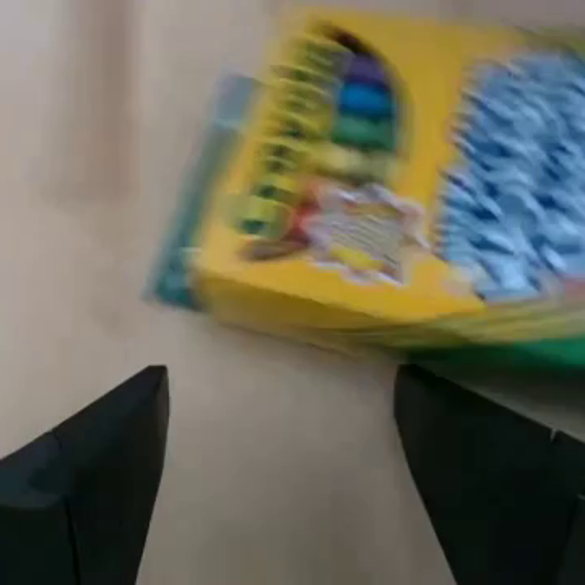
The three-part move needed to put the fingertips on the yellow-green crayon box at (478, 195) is 3.7 cm right, 3.8 cm up and 0.5 cm forward.
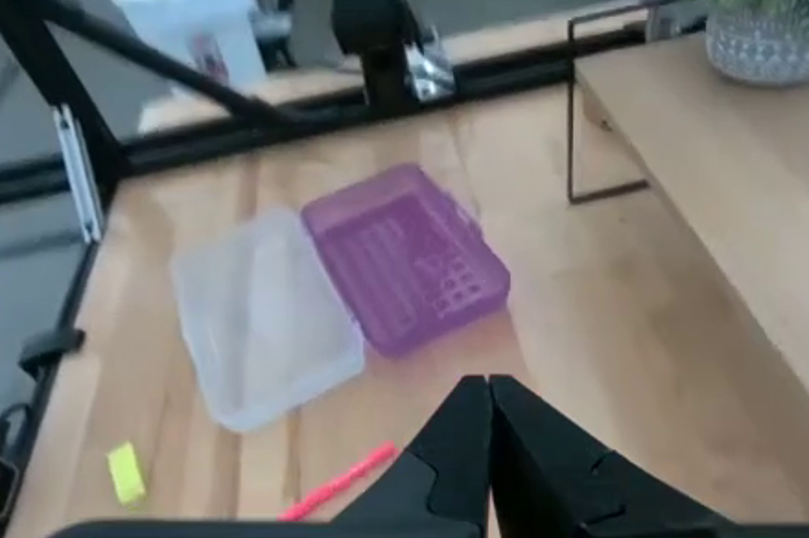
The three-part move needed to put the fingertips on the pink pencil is 8.5 cm left, 22.6 cm down and 25.0 cm forward.
